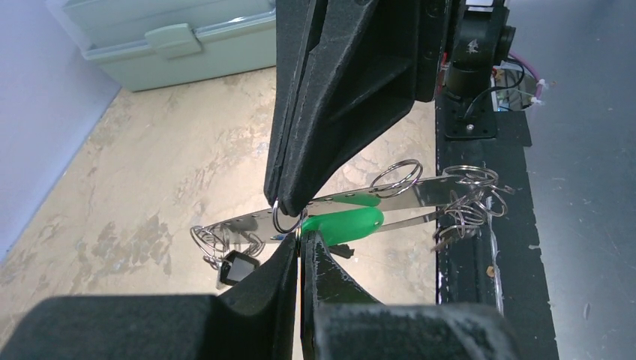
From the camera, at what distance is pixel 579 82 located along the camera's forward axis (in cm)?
46.6

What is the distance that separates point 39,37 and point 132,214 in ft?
1.364

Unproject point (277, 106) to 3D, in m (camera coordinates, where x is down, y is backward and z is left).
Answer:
(-0.028, -0.116, 0.016)

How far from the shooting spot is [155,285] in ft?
1.494

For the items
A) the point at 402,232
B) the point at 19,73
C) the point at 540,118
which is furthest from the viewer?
the point at 19,73

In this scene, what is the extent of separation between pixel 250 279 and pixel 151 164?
1.916 ft

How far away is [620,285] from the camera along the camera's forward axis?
32.7cm

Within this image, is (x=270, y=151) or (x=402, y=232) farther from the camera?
(x=402, y=232)

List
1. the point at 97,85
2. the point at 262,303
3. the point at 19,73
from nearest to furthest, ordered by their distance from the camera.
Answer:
the point at 262,303 → the point at 19,73 → the point at 97,85

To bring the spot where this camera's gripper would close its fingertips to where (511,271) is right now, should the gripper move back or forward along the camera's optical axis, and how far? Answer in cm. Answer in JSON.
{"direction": "forward", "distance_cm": 20.8}

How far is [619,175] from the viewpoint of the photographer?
38.4 centimetres

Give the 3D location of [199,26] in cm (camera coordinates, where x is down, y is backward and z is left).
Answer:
(-28.3, -57.9, 22.3)

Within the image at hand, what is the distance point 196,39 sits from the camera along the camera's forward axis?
585mm

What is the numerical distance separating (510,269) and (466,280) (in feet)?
0.159

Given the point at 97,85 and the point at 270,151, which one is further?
the point at 97,85

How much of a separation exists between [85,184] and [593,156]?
819 millimetres

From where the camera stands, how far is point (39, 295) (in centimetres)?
49.3

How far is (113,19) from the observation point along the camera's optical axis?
576mm

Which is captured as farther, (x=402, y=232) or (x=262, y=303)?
(x=402, y=232)

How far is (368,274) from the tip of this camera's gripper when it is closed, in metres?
0.272

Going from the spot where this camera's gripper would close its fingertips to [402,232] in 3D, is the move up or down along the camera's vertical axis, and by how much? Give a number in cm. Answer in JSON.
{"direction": "down", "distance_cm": 4.0}

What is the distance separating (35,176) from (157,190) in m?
0.282

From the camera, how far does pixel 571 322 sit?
0.319 meters

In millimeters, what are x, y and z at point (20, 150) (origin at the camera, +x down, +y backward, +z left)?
(-61, -595, 565)

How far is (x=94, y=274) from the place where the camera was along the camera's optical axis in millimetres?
489

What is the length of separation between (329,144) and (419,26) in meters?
0.058

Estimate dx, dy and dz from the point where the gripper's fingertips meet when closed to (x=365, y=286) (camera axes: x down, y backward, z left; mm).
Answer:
(102, -243, -60)
